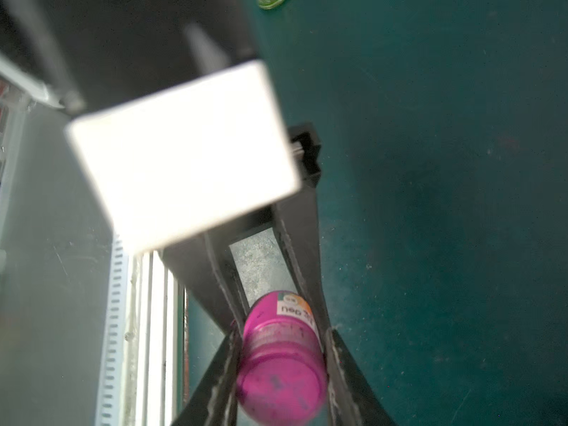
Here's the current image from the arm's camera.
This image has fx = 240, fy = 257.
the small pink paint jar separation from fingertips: 15 millimetres
